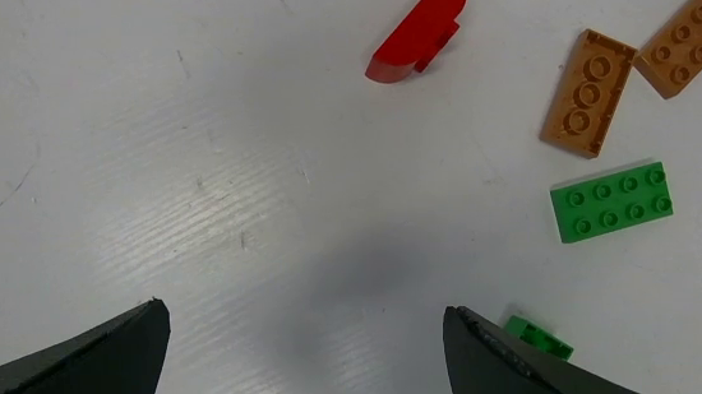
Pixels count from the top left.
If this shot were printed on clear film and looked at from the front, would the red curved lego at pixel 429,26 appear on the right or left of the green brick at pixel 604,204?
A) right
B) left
B
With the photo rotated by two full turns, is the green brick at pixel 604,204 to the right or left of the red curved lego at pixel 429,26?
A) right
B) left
A
